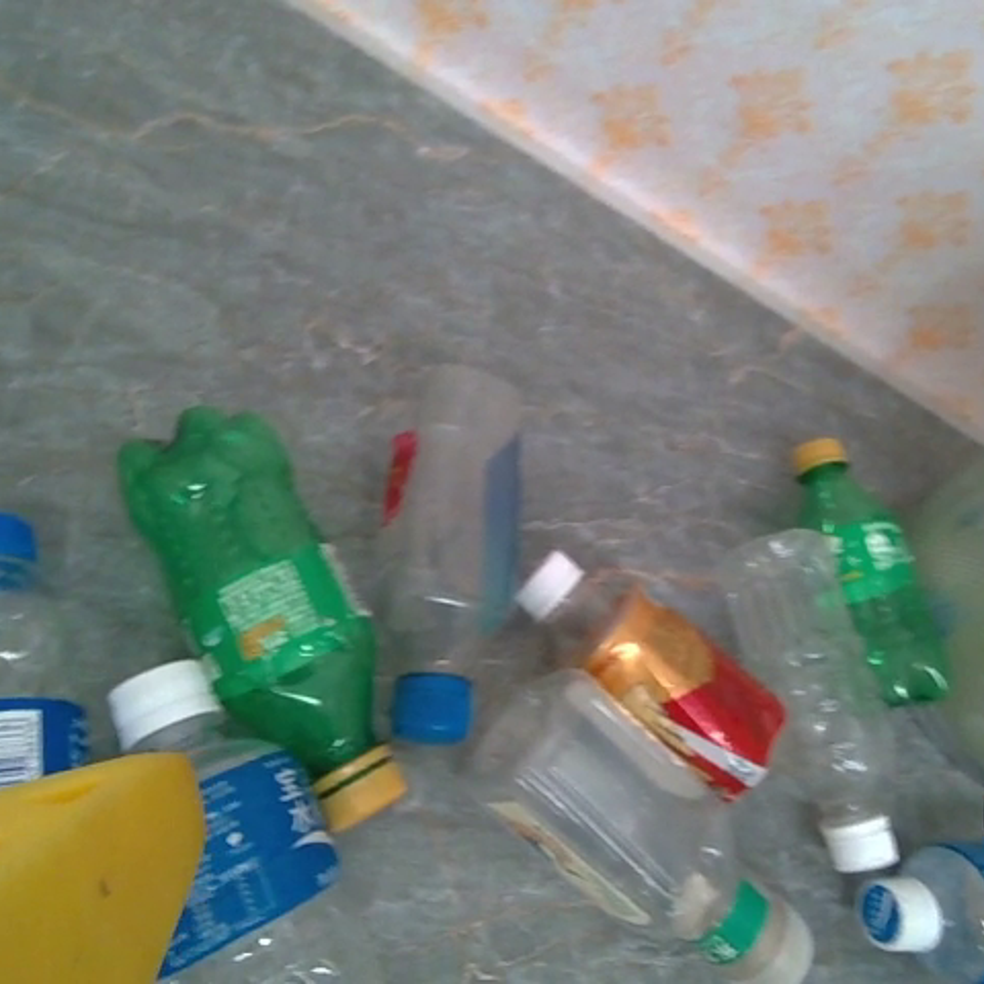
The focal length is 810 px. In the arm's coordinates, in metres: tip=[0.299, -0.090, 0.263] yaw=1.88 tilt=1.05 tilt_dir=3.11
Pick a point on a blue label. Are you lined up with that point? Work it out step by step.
Blue label: pixel (267, 859)
Going straight down, the gripper lands at: (277, 883)
Error right in the image ≈ -0.003 m
Error up in the image ≈ 0.006 m
Image right, in the arm's axes = (cos(yaw), sin(yaw)) = (cos(1.88), sin(1.88)) = (-0.304, 0.953)
Image up, in the arm's axes = (-sin(yaw), cos(yaw)) = (-0.953, -0.304)
Move = error right · image right + error up · image up = -0.003 · (-0.304, 0.953) + 0.006 · (-0.953, -0.304) = (-0.005, -0.005) m
Goal = tip + move = (0.299, -0.090) + (-0.005, -0.005) = (0.294, -0.095) m
Length of the move = √((-0.005)² + (-0.005)²) = 0.007 m
Lined up (within 0.02 m)? 0.007 < 0.02, so yes
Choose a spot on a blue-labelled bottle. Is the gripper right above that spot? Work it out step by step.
Blue-labelled bottle: pixel (7, 728)
Going straight down, the gripper lands at: (277, 883)
Error right in the image ≈ -0.080 m
Error up in the image ≈ 0.038 m
Image right, in the arm's axes = (cos(yaw), sin(yaw)) = (cos(1.88), sin(1.88)) = (-0.304, 0.953)
Image up, in the arm's axes = (-sin(yaw), cos(yaw)) = (-0.953, -0.304)
Move = error right · image right + error up · image up = -0.080 · (-0.304, 0.953) + 0.038 · (-0.953, -0.304) = (-0.012, -0.088) m
Goal = tip + move = (0.299, -0.090) + (-0.012, -0.088) = (0.287, -0.178) m
Length of the move = √((-0.012)² + (-0.088)²) = 0.089 m
Lined up (within 0.02 m)? 0.089 ≥ 0.02, so no
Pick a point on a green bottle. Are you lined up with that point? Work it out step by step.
Green bottle: pixel (878, 572)
Going straight down, the gripper lands at: (277, 883)
Error right in the image ≈ 0.288 m
Error up in the image ≈ 0.160 m
Image right, in the arm's axes = (cos(yaw), sin(yaw)) = (cos(1.88), sin(1.88)) = (-0.304, 0.953)
Image up, in the arm's axes = (-sin(yaw), cos(yaw)) = (-0.953, -0.304)
Move = error right · image right + error up · image up = 0.288 · (-0.304, 0.953) + 0.160 · (-0.953, -0.304) = (-0.240, 0.226) m
Goal = tip + move = (0.299, -0.090) + (-0.240, 0.226) = (0.059, 0.136) m
Length of the move = √((-0.240)² + 0.226²) = 0.330 m
Lined up (within 0.02 m)? 0.330 ≥ 0.02, so no
